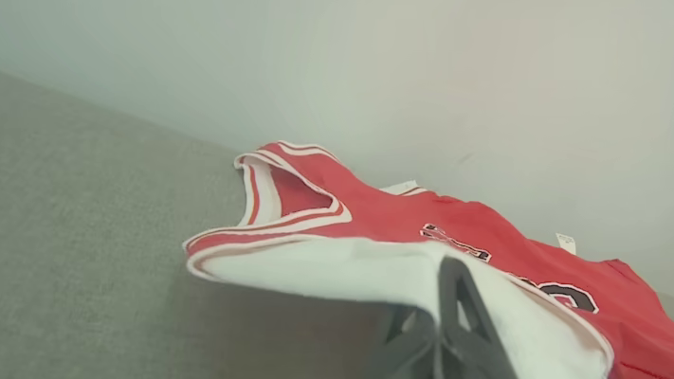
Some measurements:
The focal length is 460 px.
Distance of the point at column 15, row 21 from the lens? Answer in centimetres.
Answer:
Roughly 48.7 cm.
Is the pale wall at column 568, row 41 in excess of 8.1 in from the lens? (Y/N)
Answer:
Y
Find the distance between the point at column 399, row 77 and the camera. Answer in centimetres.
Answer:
51.7 cm or so.
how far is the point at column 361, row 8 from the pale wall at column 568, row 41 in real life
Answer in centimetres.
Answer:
Roughly 22.8 cm in a straight line.
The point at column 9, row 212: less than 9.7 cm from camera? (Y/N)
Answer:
N
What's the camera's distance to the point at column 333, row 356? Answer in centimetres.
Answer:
22.6 cm.
